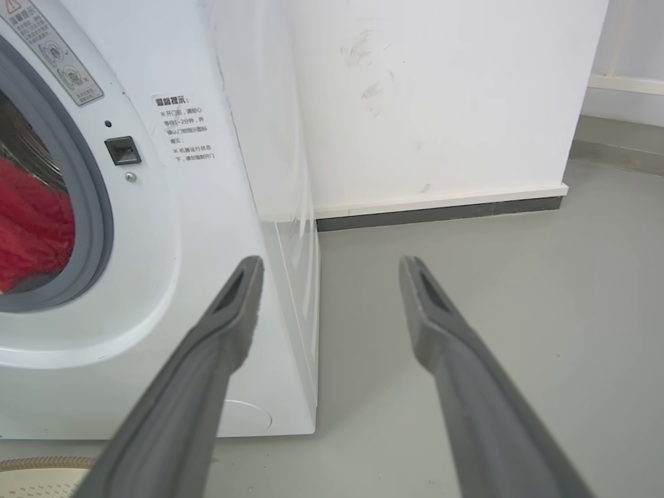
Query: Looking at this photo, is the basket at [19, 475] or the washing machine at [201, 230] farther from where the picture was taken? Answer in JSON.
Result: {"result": "basket"}
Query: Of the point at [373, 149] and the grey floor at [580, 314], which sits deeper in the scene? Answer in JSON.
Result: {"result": "point at [373, 149]"}
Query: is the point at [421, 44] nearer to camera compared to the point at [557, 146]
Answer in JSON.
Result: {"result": true}
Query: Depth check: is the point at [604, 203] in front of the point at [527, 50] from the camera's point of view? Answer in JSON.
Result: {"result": false}
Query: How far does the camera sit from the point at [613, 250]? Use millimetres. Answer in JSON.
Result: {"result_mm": 807}
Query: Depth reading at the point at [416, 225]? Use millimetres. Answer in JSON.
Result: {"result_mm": 975}
